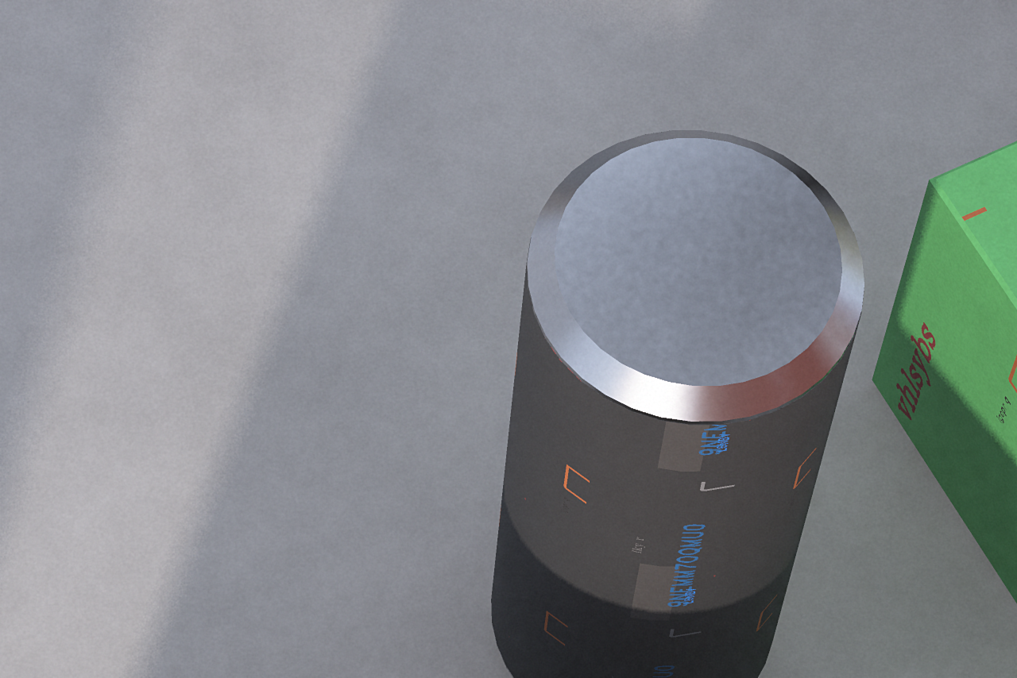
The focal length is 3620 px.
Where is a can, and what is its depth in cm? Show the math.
Location: (669, 408)
Edge pixels: (512, 394), (829, 427)
Apparent size = sqrt((829 - 512)^2 + (427 - 394)^2) = 319 px
True size ≈ 5.2 cm
Depth = focal length * true size / apparent size = 3620 * 5.2 / 319 = 59.0 cm
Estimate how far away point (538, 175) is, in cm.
72.8
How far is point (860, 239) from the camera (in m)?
0.72
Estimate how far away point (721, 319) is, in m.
0.56
